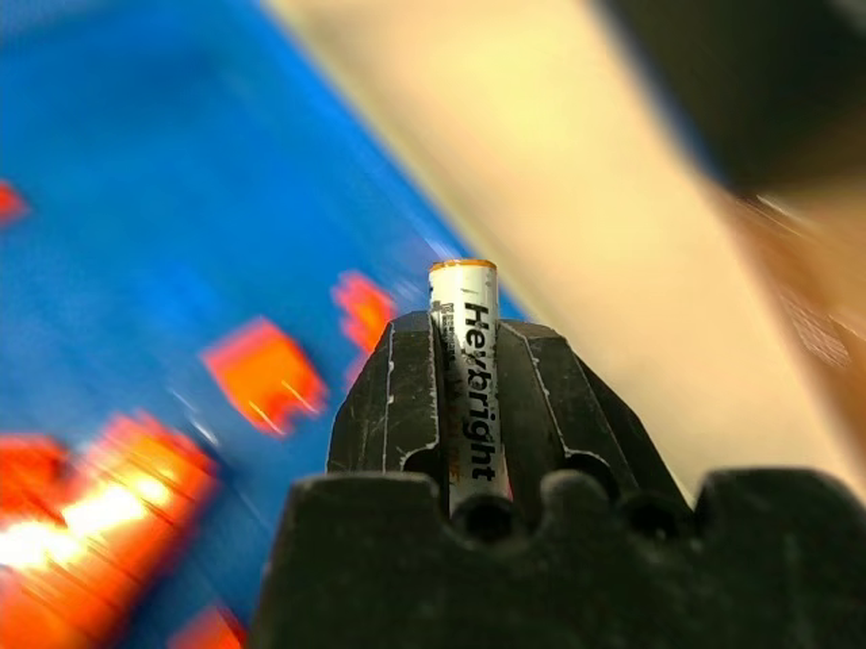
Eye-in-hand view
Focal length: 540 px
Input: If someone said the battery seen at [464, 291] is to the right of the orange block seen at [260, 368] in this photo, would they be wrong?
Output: No.
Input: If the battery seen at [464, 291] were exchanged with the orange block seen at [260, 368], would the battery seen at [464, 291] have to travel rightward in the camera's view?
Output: No.
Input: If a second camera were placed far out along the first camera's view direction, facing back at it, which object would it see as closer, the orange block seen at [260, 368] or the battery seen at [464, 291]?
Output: The orange block.
